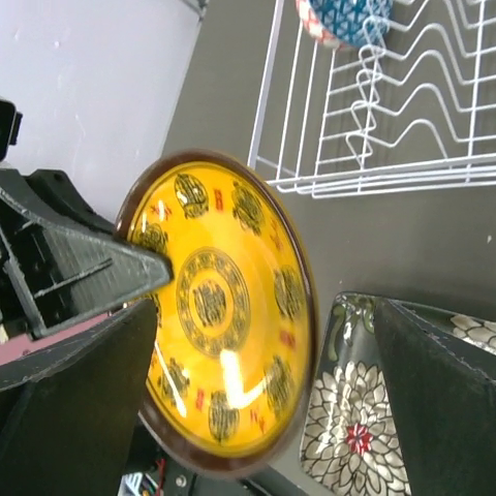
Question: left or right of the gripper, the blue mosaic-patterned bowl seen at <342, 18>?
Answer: right

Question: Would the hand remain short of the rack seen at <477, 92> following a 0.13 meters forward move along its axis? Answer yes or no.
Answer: yes

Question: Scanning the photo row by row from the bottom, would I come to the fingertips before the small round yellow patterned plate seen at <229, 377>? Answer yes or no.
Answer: no

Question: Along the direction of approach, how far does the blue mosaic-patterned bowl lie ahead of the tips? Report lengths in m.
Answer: 0.372 meters

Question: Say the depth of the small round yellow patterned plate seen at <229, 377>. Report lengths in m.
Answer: 0.192 meters

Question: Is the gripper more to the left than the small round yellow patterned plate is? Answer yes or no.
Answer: no

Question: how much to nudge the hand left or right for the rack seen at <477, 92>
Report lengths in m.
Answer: right: 0.202 meters

